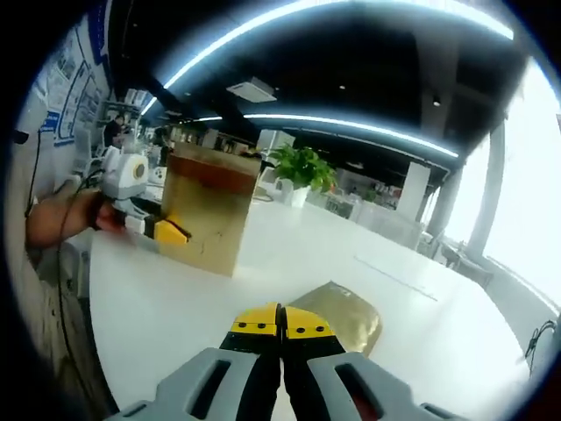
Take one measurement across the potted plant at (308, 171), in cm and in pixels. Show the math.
Physical size: about 25.7 cm
Endpoints: (279, 179), (328, 166)
Size in pixels = sqrt((328 - 279)^2 + (179 - 166)^2) = 51 px
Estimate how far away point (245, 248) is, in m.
0.363
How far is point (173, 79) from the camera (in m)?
2.982
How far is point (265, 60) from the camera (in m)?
2.396
